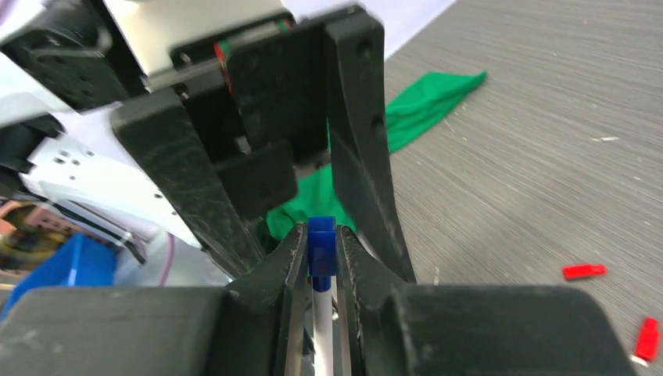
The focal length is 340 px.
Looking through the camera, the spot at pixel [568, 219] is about 36 centimeters away.
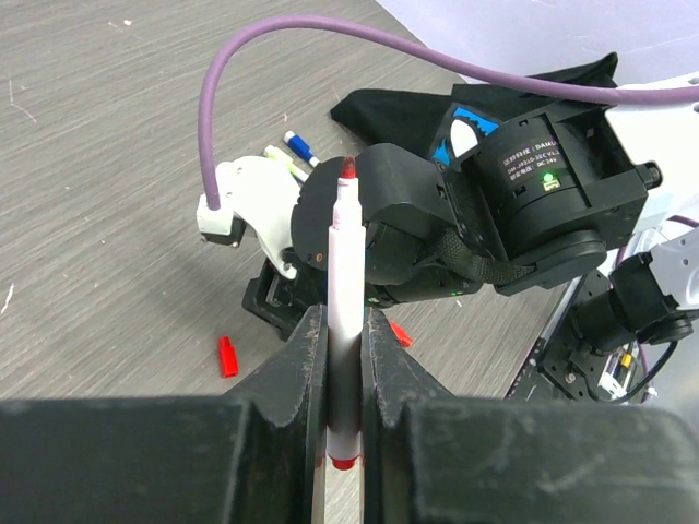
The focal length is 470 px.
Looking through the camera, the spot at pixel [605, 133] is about 23 centimeters away.
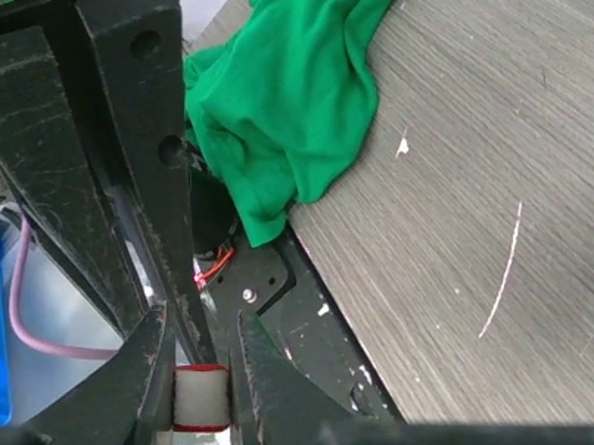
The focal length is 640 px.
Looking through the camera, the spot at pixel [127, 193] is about 17 centimeters away.
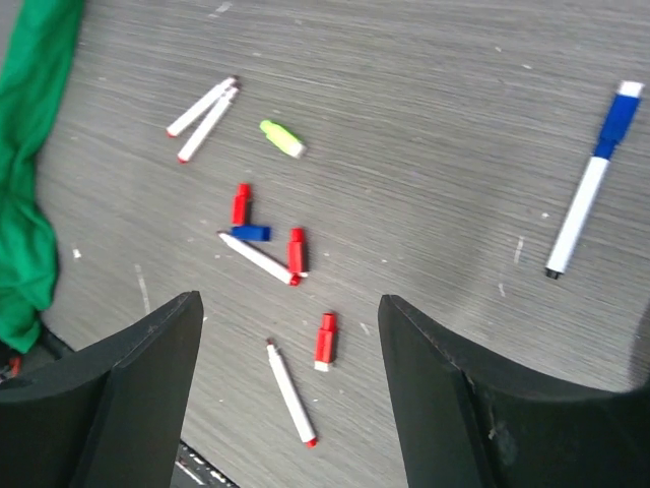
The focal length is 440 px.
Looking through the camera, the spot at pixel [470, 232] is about 29 centimeters away.
